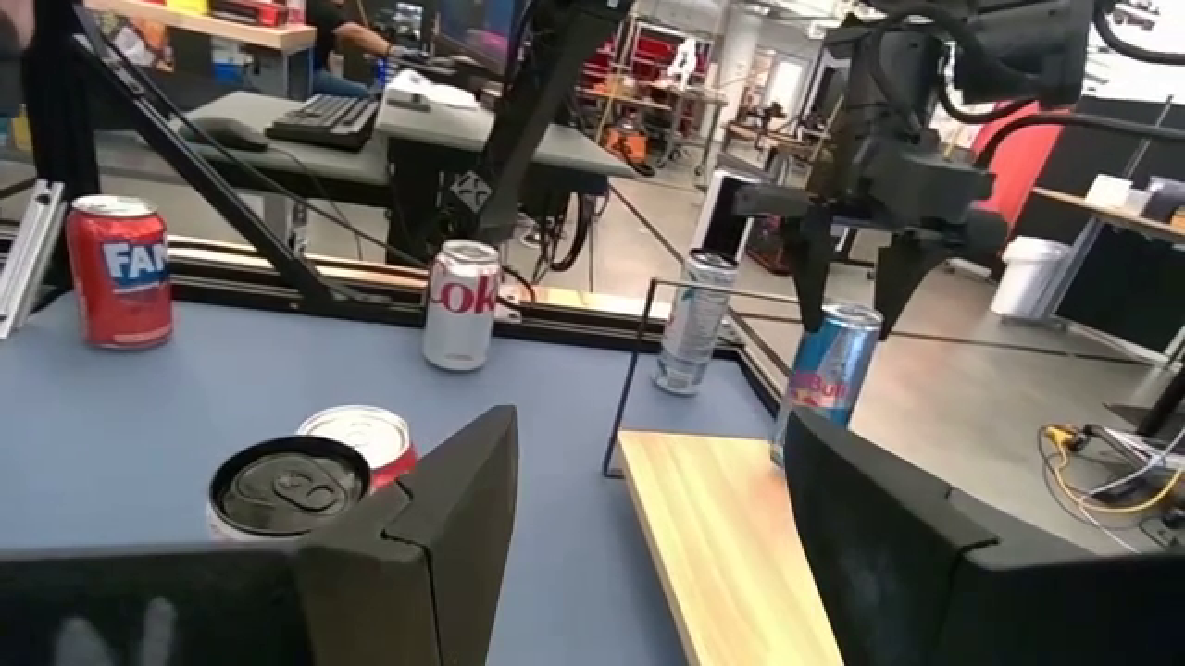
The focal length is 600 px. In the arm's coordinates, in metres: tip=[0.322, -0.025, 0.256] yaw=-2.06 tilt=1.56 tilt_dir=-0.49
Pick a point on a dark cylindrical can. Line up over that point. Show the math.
Dark cylindrical can: pixel (834, 359)
Going straight down, the gripper lands: below the image
Error right in the image ≈ 0.184 m
Error up in the image ≈ 0.320 m
Image right, in the arm's axes = (cos(yaw), sin(yaw)) = (cos(-2.06), sin(-2.06)) = (-0.470, -0.883)
Image up, in the arm's axes = (-sin(yaw), cos(yaw)) = (0.883, -0.470)
Move = error right · image right + error up · image up = 0.184 · (-0.470, -0.883) + 0.320 · (0.883, -0.470) = (0.196, -0.313) m
New position = tip + move = (0.322, -0.025) + (0.196, -0.313) = (0.518, -0.338) m
Distance to move = √(0.196² + (-0.313)²) = 0.369 m
Lined up to begin with (within 0.02 m)? 0.369 ≥ 0.02, so no
